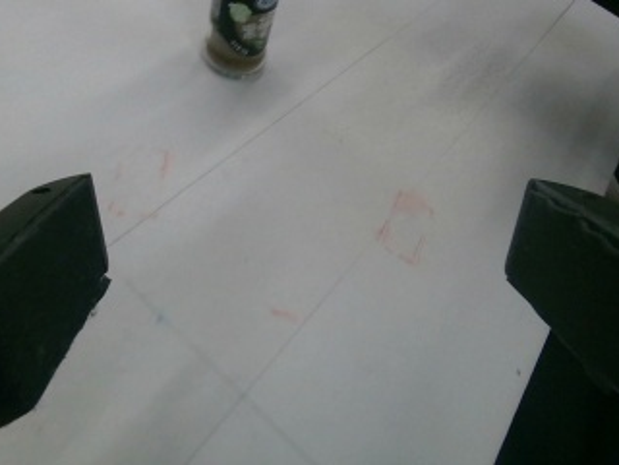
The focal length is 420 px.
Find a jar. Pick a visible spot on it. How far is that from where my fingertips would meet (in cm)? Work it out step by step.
Where the fingertips would meet: pixel (299, 214), depth ~ 10.8 cm
Jar: pixel (238, 39), depth ~ 24.2 cm
Ahead = object depth - fingertip depth = 24.2 - 10.8 = 13.4 cm
Right of the fingertips ~ -2.9 cm
Down from the fingertips ~ -10.7 cm
Distance = sqrt(ahead**2 + right**2 + down**2) = sqrt(13.4**2 + (-2.9)**2 + (-10.7)**2) = 17.4 cm
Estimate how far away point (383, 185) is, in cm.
25.8
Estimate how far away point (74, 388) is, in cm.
16.6
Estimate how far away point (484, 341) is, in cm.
22.3
